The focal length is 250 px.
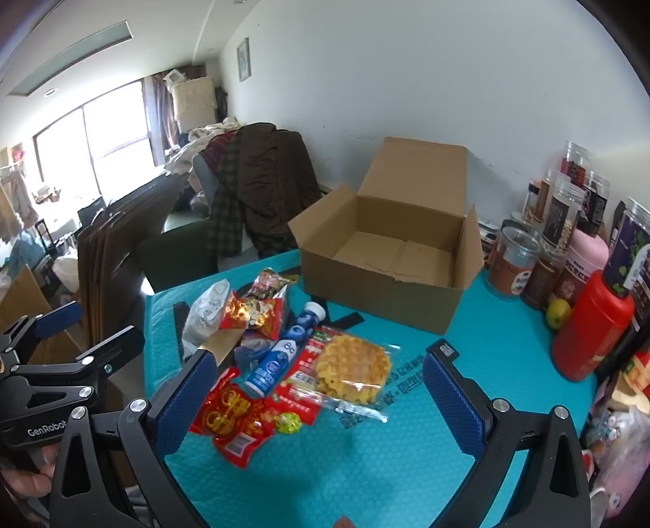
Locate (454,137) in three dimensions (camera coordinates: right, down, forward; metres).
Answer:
(0.353, -0.366, 0.515)

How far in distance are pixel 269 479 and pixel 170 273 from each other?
3.461 ft

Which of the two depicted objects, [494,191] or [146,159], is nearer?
[494,191]

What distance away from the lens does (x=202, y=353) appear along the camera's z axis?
0.322 feet

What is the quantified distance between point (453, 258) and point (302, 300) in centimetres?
32.0

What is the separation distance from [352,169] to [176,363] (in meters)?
0.927

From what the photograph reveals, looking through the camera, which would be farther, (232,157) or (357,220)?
(232,157)

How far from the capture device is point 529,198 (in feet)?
1.226

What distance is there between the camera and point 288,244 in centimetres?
96.8

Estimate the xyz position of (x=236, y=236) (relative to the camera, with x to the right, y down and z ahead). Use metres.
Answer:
(-0.304, -0.146, 0.867)

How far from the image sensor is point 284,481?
18.6 cm

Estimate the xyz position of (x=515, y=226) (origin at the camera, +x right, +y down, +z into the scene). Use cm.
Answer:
(38.6, -10.0, 37.7)

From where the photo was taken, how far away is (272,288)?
0.359 metres

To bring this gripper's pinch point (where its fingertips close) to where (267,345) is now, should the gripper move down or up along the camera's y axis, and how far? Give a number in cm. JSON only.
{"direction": "down", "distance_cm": 4.3}

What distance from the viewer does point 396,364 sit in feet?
0.962

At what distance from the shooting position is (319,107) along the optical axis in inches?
37.37

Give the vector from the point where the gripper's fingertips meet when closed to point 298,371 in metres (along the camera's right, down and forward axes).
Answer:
(-0.027, 0.076, 0.153)

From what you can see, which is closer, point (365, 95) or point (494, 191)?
point (494, 191)

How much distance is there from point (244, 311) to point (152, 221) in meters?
1.016

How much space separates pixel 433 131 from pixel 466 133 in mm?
111

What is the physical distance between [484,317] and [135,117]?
4134mm

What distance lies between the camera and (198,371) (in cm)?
9.0

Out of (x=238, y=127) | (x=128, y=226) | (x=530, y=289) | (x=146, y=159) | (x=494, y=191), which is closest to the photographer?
(x=530, y=289)

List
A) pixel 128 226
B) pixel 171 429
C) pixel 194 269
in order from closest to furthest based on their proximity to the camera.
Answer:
pixel 171 429 → pixel 128 226 → pixel 194 269

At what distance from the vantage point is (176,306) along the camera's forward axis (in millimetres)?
377

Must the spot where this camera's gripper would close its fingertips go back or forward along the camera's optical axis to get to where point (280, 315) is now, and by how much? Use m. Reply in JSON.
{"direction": "forward", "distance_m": 0.171}

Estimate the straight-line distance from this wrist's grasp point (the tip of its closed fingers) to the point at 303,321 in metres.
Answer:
0.195
